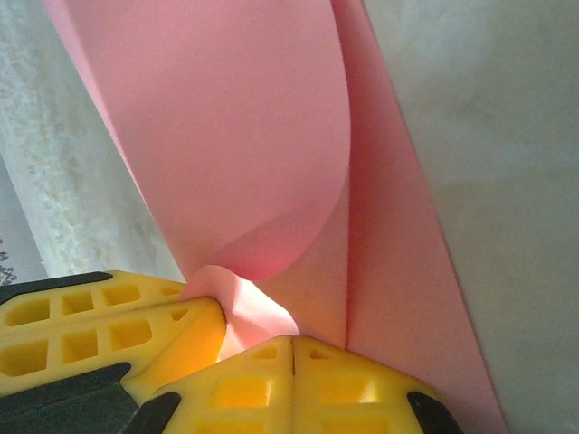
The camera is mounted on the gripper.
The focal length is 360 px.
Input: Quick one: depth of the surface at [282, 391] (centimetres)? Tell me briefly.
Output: The surface at [282, 391] appears at a camera distance of 6.4 cm.
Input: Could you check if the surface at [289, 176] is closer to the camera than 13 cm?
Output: yep
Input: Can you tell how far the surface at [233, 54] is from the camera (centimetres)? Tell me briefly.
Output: The surface at [233, 54] is at a depth of 7.4 cm.
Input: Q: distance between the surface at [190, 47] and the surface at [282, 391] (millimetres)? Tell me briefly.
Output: A string stretched from the surface at [190, 47] to the surface at [282, 391] would measure 77 mm.
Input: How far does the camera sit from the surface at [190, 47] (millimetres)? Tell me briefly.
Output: The z-distance from the camera to the surface at [190, 47] is 83 mm.
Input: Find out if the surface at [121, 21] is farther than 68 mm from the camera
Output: yep
